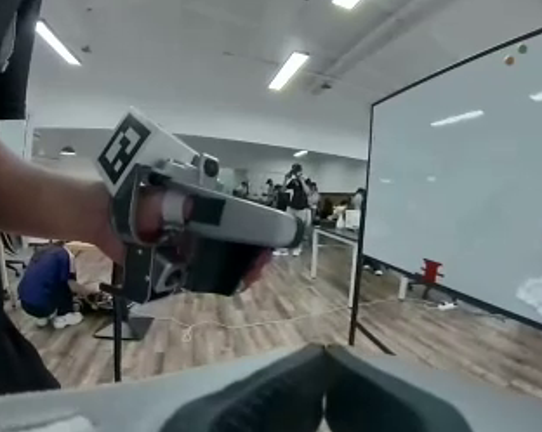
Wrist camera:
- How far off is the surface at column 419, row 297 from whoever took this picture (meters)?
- Approx. 2.911 meters
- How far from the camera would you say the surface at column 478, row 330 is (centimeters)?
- Approx. 192.7 centimeters
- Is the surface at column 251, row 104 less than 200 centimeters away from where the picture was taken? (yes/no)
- No
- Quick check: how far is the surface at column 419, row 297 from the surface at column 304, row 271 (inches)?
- Approx. 70.7 inches
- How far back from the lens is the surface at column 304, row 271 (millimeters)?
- Approx. 4095 millimeters
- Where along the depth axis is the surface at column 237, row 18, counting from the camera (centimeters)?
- Approx. 339.4 centimeters
